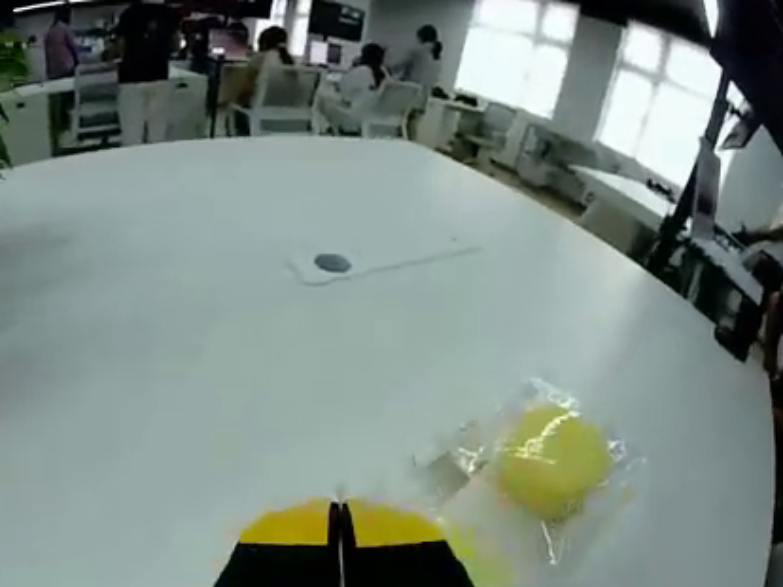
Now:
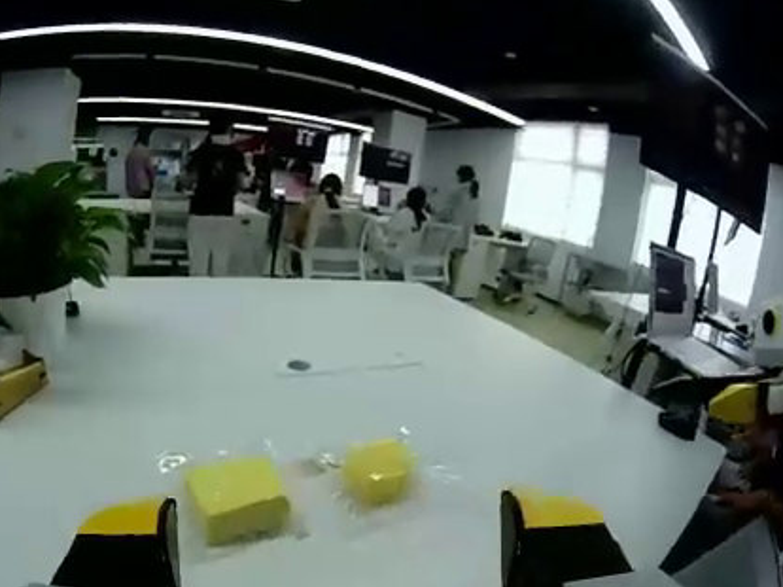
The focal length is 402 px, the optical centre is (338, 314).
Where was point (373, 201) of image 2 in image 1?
[322, 59]
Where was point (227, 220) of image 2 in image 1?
[162, 85]
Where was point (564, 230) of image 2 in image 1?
[522, 99]
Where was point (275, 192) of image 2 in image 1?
[213, 51]
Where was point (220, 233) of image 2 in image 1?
[154, 101]
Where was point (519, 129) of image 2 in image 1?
out of view
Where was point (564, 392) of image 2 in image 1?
[631, 294]
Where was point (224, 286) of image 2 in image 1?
[179, 153]
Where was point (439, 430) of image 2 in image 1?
[560, 362]
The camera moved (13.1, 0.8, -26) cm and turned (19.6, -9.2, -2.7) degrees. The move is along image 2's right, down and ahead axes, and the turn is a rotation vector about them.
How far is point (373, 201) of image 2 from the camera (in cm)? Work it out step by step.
In image 1: (322, 59)
Lens distortion: too large to triangulate
Depth ≈ 402.1 cm
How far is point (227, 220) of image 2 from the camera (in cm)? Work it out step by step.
In image 1: (162, 85)
Lens distortion: too large to triangulate
Depth ≈ 290.0 cm
